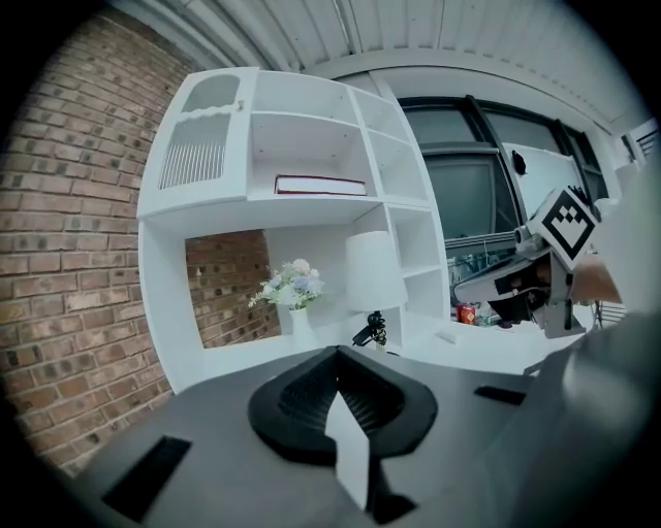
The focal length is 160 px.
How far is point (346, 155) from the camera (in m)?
0.58
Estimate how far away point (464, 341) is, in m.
0.40
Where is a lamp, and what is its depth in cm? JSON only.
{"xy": [373, 271], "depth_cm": 32.9}
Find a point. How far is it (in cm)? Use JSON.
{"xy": [336, 352], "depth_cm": 9.9}
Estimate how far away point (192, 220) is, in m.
0.34
